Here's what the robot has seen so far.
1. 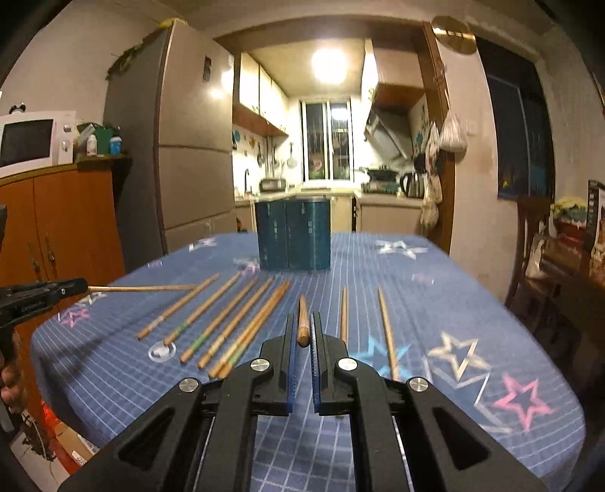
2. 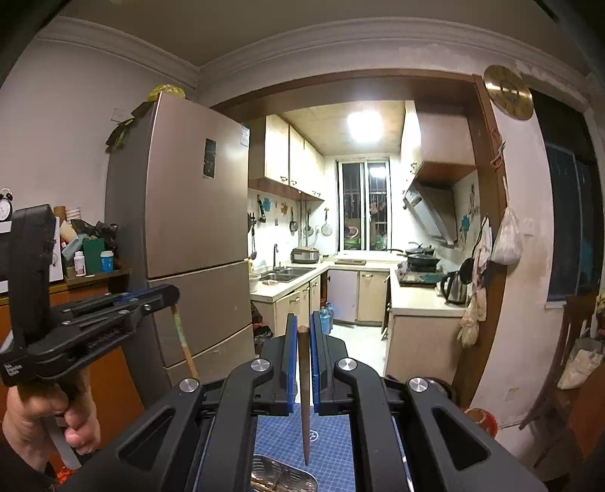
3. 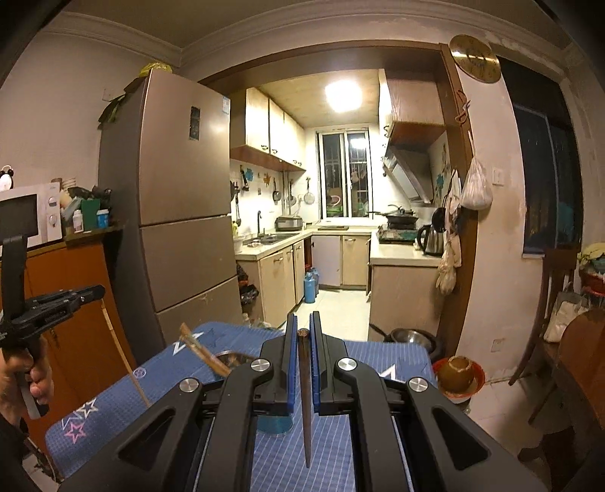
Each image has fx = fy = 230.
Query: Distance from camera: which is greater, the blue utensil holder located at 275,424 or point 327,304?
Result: point 327,304
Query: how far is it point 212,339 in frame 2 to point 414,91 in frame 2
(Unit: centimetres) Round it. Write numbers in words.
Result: one hundred sixty-eight centimetres
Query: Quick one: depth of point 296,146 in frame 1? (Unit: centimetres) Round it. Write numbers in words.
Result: three hundred twenty-four centimetres
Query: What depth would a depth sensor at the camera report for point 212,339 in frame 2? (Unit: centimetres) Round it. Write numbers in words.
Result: ninety-two centimetres
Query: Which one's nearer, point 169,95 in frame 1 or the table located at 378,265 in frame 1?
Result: the table located at 378,265 in frame 1
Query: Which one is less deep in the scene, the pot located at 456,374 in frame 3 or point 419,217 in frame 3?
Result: the pot located at 456,374 in frame 3
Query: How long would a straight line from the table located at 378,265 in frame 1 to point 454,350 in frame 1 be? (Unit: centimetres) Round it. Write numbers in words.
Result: twenty-eight centimetres
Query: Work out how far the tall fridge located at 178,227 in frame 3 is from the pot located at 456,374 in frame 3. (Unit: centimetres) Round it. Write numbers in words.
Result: one hundred fifty centimetres
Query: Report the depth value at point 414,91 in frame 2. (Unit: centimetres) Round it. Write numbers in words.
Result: ninety-seven centimetres
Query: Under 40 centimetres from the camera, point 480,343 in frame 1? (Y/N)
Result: Y
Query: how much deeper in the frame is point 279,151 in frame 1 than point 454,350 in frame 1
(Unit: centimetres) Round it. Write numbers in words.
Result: three hundred seven centimetres
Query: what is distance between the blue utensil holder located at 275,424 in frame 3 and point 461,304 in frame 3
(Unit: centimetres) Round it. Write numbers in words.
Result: one hundred nineteen centimetres
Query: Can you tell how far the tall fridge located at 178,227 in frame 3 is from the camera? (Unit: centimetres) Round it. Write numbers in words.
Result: eighty-eight centimetres
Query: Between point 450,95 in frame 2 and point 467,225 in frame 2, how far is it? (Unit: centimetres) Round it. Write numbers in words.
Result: ninety centimetres
